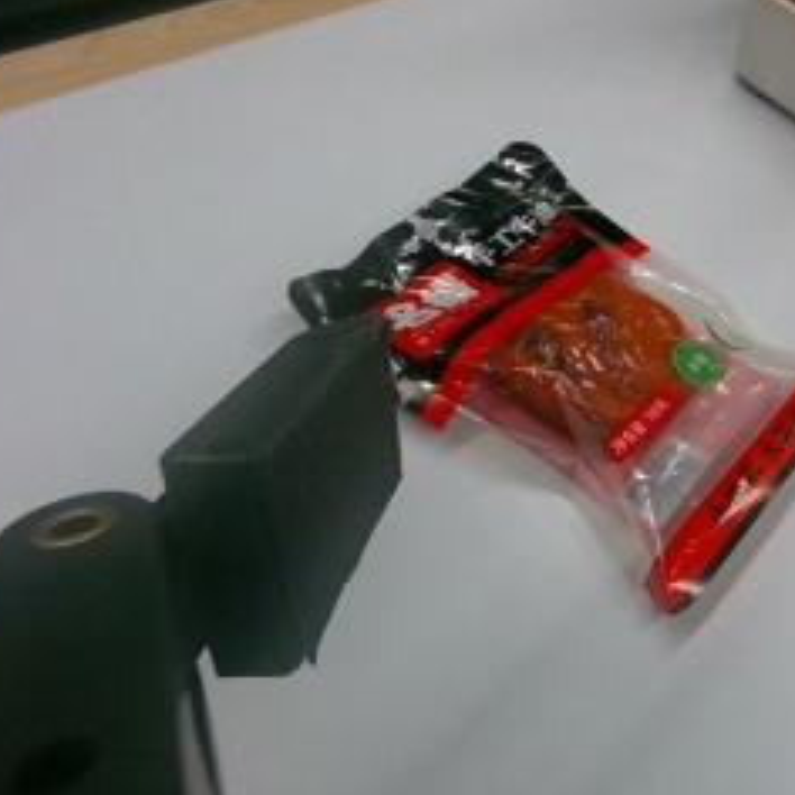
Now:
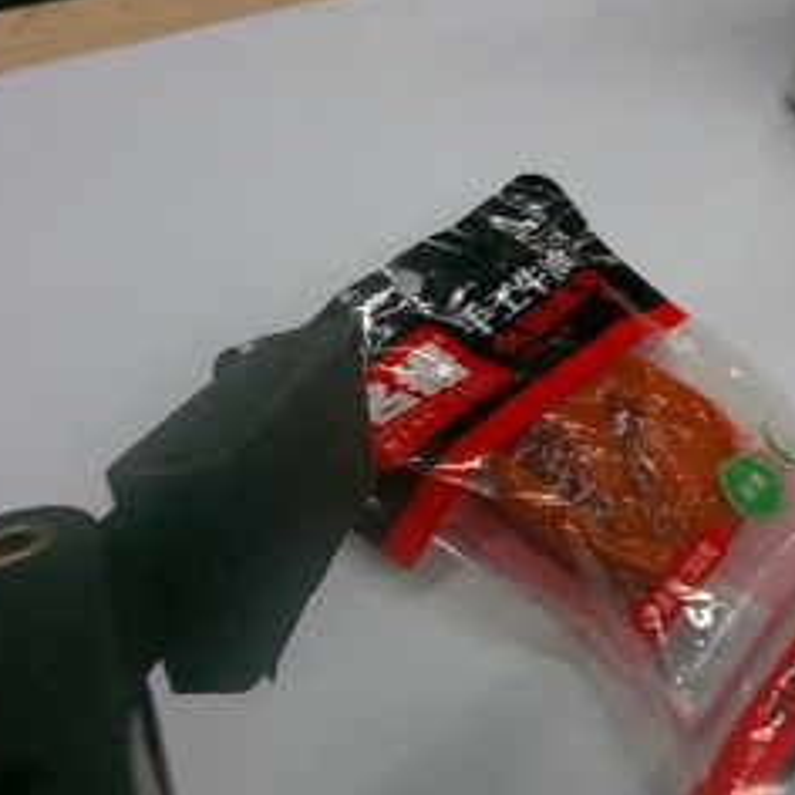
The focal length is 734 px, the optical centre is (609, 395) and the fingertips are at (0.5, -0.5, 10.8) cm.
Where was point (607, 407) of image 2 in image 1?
[583, 311]
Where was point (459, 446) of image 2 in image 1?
[472, 340]
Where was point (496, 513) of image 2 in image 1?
[504, 385]
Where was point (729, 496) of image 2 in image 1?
[678, 370]
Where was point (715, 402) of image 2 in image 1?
[670, 307]
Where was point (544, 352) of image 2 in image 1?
[535, 275]
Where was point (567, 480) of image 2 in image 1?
[554, 359]
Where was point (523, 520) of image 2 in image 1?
[524, 388]
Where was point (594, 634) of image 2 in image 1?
[580, 471]
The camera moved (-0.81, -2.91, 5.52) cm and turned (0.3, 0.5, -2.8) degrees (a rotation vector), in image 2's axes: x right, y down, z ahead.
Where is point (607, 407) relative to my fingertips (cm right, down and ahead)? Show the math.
Same point in image 1: (583, 311)
Lens distortion: small
Without the rotation = (583, 311) rotated by (-0.3, -0.5, 2.8) degrees = (581, 314)
Shift in y = 314 - 407 = -93 px
Pixels from centre = 314 - 395 = -81 px
Depth = (focal length · move down - pixels from centre · move ahead) / shift = (734 · (-2.91) - (-81) · 5.52) / (-93) = (-2135.94 - (-447.12)) / (-93) = -1688.82 / (-93) = 18.2 cm
Right of the camera = (x - centre x) · depth / focal length = (607 - 609) · 18.2 / 734 = 0.0 cm
Down from the camera = (y - centre y) · depth / focal length = (407 - 395) · 18.2 / 734 = 0.3 cm
From the fingertips = (right, down, depth) - fingertips = (0.0, 0.3, 18.2) - (0.5, -0.5, 10.8) = (-0.5, 0.8, 7.4) cm
Between the fingers? no
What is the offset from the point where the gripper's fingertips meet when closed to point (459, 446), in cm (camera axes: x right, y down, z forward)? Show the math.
Same point in image 1: (472, 340)
Lens distortion: small
Without the rotation = (472, 340) rotated by (-0.3, -0.5, 2.8) degrees = (468, 337)
Shift in y = 337 - 446 = -109 px
Pixels from centre = 337 - 395 = -58 px
Depth = (focal length · move down - pixels from centre · move ahead) / shift = (734 · (-2.91) - (-58) · 5.52) / (-109) = (-2135.94 - (-320.16)) / (-109) = -1815.78 / (-109) = 16.7 cm
Right of the camera = (x - centre x) · depth / focal length = (459 - 609) · 16.7 / 734 = -3.4 cm
Down from the camera = (y - centre y) · depth / focal length = (446 - 395) · 16.7 / 734 = 1.2 cm
From the fingertips = (right, down, depth) - fingertips = (-3.4, 1.2, 16.7) - (0.5, -0.5, 10.8) = (-3.9, 1.7, 5.9) cm
Between the fingers? no
